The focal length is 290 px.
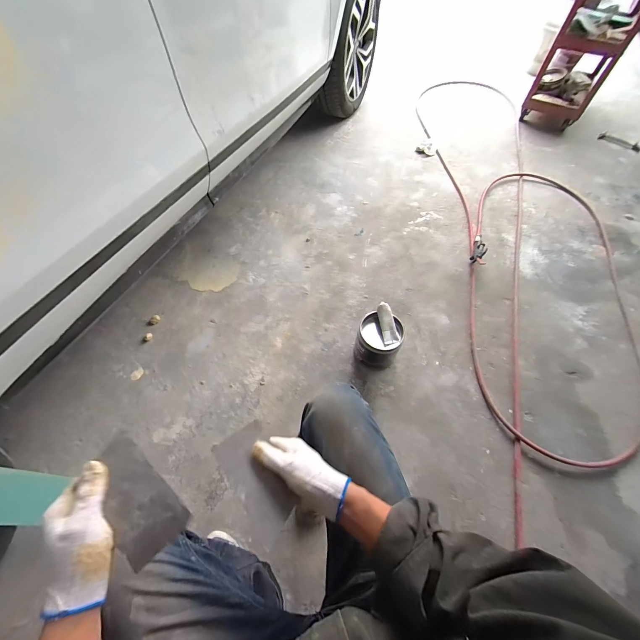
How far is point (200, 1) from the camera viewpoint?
63.05 inches

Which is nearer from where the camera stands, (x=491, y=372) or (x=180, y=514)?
(x=180, y=514)

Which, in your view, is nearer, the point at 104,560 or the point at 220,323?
the point at 104,560

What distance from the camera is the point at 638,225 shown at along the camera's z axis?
1.501m

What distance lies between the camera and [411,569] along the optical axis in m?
0.338

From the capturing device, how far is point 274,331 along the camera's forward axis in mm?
1102

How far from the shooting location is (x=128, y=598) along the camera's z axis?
1.295 ft

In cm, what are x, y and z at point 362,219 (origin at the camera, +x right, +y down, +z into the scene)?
(21.8, -52.0, 148.4)

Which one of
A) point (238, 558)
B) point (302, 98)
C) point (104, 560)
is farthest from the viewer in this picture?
point (302, 98)

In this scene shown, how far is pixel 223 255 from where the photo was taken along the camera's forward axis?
1.323m

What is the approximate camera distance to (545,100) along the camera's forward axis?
193.4 centimetres

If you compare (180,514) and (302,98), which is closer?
(180,514)

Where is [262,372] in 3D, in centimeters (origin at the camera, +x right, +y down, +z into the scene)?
(-20.7, 19.0, 103.4)

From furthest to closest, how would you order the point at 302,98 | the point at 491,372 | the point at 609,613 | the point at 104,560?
the point at 302,98 > the point at 491,372 > the point at 104,560 > the point at 609,613

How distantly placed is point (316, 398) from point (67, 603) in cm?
35.2

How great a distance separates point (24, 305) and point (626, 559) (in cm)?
157.5

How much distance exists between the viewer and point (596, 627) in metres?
0.238

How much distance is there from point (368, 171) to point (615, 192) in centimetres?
133.3

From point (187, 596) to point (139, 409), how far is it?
66.8 cm

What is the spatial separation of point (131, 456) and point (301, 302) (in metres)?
0.879

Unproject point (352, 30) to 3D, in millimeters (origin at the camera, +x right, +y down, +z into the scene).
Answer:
(179, -1617, 1599)

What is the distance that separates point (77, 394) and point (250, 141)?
110.5cm

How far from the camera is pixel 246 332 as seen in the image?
3.722ft
